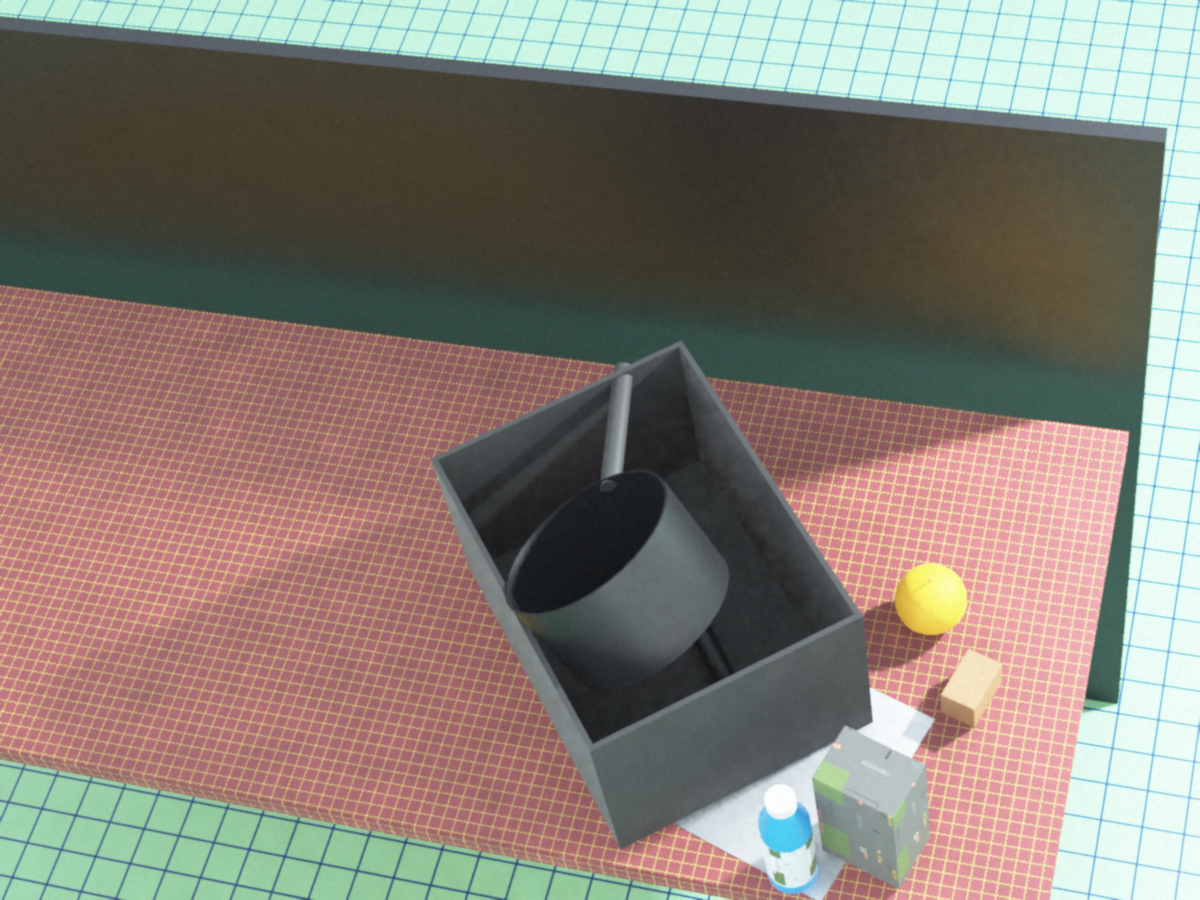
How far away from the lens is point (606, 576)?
95.32 inches

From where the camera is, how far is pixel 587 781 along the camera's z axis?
2393mm

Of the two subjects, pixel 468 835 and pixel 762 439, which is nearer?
pixel 468 835

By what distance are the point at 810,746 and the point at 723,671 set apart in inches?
4.97

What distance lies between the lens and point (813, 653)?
2.262 meters

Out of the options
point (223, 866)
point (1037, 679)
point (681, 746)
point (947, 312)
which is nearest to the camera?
point (681, 746)

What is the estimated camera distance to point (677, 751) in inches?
89.97

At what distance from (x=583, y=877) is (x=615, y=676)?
38.90 inches

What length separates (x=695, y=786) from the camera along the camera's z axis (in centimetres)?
235.7

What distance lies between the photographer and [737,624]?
99.12 inches

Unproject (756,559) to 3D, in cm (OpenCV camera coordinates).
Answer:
(17.5, 12.2, 256.2)

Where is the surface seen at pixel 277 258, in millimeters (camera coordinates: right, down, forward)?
(-401, -238, 2854)

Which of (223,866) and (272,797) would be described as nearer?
(272,797)

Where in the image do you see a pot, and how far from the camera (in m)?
(595, 549), 2.409 m

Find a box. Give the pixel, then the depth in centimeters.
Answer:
(872,806), 219.4 centimeters

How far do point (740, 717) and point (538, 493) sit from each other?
1.320ft

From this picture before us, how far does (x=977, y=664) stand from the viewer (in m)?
2.407

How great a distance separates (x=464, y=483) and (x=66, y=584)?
0.531 metres

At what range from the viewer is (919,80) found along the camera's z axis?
3.948 meters
